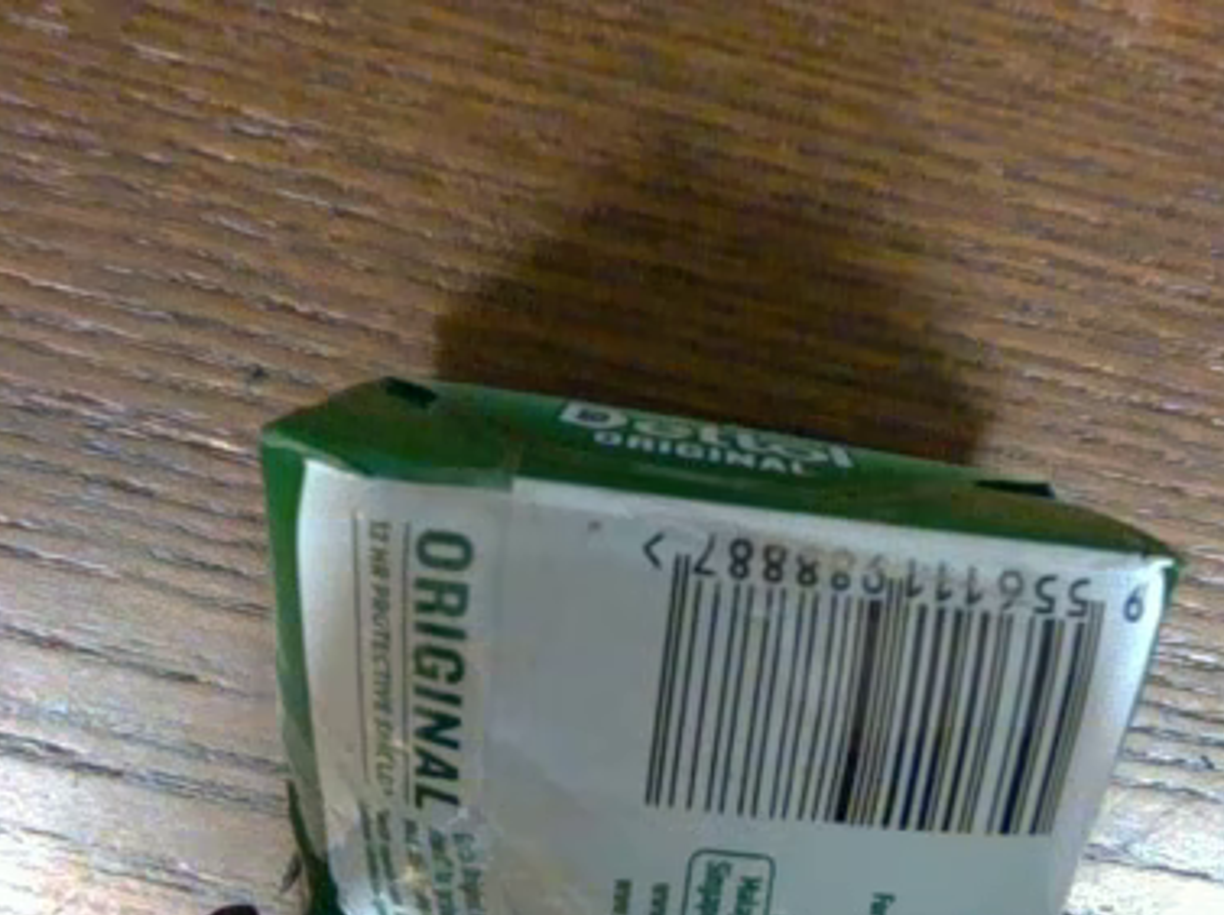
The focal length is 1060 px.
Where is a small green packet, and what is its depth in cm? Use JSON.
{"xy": [715, 666], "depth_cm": 5.8}
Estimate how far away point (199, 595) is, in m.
0.092
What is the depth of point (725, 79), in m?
0.077
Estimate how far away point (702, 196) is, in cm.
8.0
